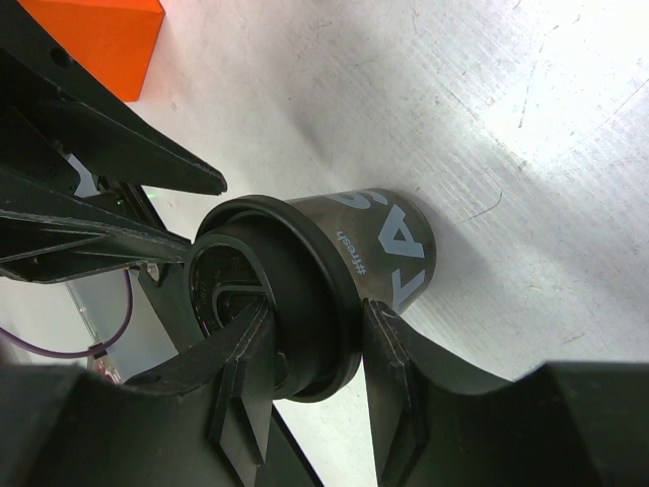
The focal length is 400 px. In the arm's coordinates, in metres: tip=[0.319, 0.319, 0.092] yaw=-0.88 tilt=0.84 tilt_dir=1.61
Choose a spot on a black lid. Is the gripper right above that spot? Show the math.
Black lid: at (279, 304)
Going straight down, the gripper lands at: (413, 237)
Gap right in the picture ≈ 0.005 m (measured in the arm's xy plane; from this camera angle, the point appears left of the landing spot)
Gap up in the picture ≈ 0.008 m (measured in the arm's xy plane; from this camera angle, the point appears below the landing spot)
Picture right, in the arm's axes = (cos(yaw), sin(yaw)) = (cos(-0.88), sin(-0.88)) = (0.637, -0.771)
Picture up, in the arm's axes = (-sin(yaw), cos(yaw)) = (0.771, 0.637)
Move = gap right × picture right + gap up × picture up = 0.005 × (0.637, -0.771) + 0.008 × (0.771, 0.637) = (0.009, 0.001) m
Goal = tip + move = (0.319, 0.319) + (0.009, 0.001) = (0.328, 0.320) m
Distance to move = √(0.009² + 0.001²) = 0.009 m
Lined up (within 0.02 m)? 0.009 < 0.02, so yes
